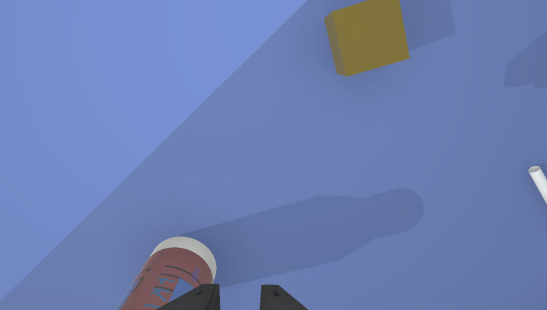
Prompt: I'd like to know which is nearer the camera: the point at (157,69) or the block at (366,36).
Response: The block at (366,36).

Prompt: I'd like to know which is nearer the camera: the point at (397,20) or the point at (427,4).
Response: The point at (397,20).

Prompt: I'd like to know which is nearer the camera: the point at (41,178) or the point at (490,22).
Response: The point at (490,22).

